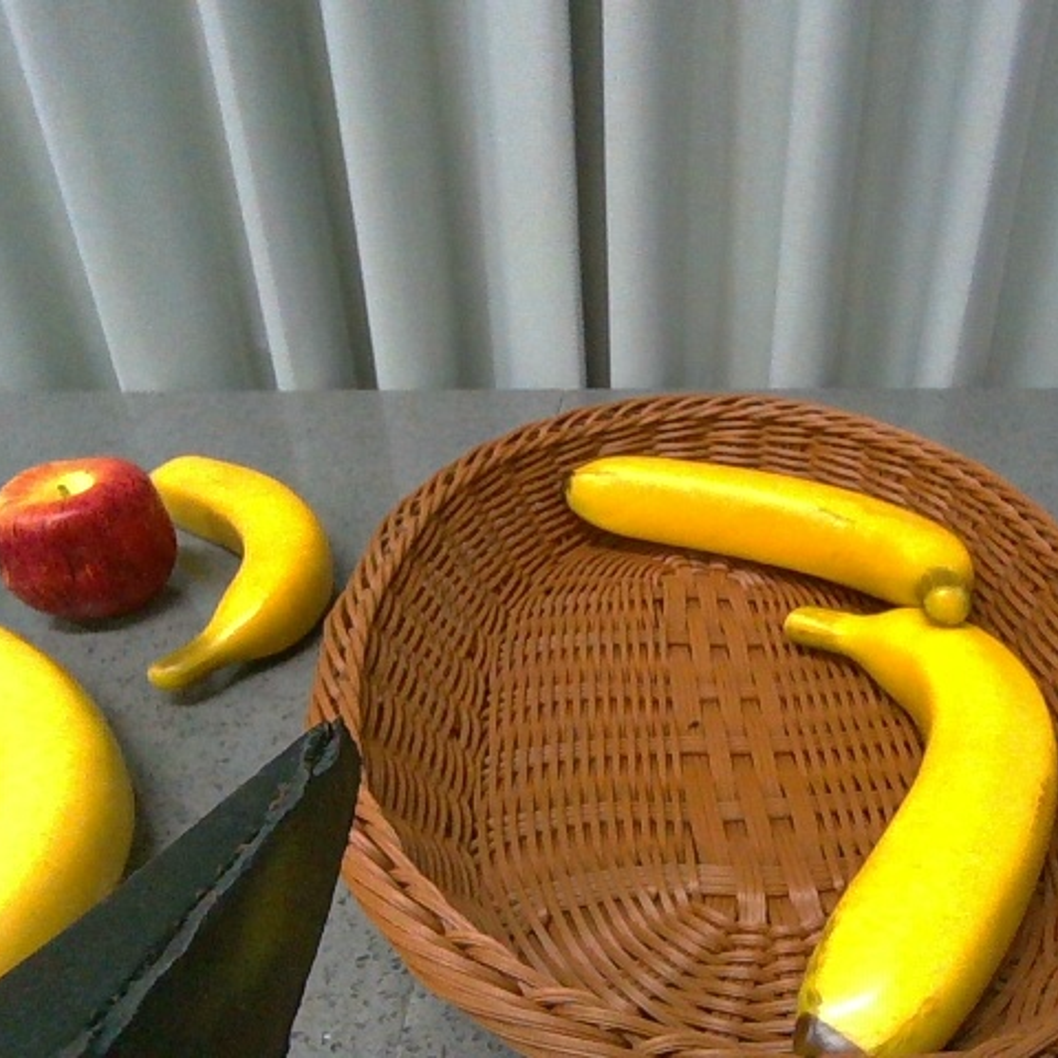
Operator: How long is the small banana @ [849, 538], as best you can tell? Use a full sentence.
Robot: The estimate for the length of the small banana @ [849, 538] is 0.175 m.
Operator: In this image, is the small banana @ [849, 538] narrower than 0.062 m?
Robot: Yes
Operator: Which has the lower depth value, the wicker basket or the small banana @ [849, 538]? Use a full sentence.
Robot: Checking the wicker basket against the small banana @ [849, 538], the one with less depth is the wicker basket.
